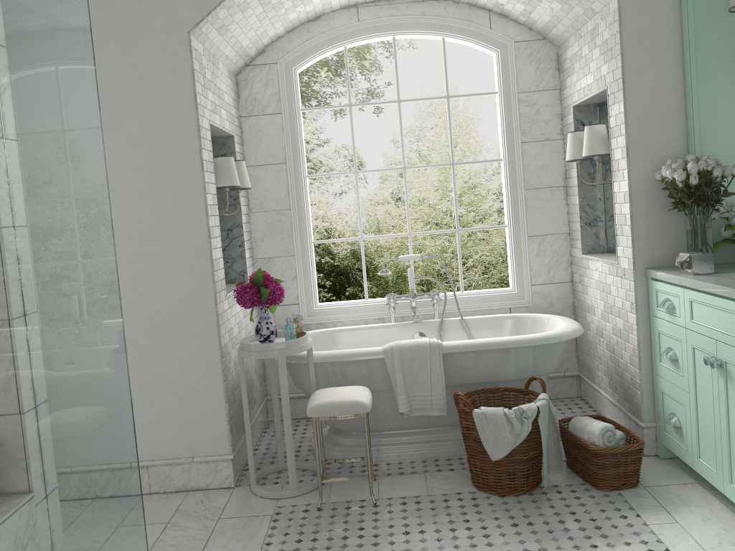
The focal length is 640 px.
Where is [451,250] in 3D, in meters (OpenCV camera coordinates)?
(1.34, 0.02, 10.10)

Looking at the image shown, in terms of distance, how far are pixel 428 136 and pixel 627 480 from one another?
717cm

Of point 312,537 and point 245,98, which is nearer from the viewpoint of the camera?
point 312,537

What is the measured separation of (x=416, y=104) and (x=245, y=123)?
17.9ft

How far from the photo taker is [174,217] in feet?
12.5

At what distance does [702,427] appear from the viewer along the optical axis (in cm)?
326

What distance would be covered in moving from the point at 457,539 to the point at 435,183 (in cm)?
740

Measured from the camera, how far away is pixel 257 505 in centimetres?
363

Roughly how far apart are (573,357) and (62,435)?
3.97m

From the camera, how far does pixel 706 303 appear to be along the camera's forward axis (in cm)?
310

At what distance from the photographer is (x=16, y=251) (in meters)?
1.89

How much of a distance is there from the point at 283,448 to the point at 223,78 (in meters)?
2.65

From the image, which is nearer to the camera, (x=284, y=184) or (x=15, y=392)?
(x=15, y=392)

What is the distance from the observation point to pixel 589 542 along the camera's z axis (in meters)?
2.96

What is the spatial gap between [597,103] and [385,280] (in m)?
5.92

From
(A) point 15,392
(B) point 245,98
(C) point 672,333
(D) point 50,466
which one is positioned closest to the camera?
(A) point 15,392

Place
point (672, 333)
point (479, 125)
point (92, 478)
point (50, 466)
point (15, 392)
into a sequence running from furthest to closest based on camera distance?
point (479, 125)
point (672, 333)
point (92, 478)
point (50, 466)
point (15, 392)

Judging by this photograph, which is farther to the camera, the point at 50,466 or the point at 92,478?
the point at 92,478

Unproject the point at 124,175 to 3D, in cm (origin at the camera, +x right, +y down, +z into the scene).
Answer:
(-145, -44, 378)

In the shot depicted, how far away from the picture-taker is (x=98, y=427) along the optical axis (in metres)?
2.33

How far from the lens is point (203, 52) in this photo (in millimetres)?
3997

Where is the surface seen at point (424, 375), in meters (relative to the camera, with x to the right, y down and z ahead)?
(0.35, 0.78, 3.89)

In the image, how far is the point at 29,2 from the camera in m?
2.08
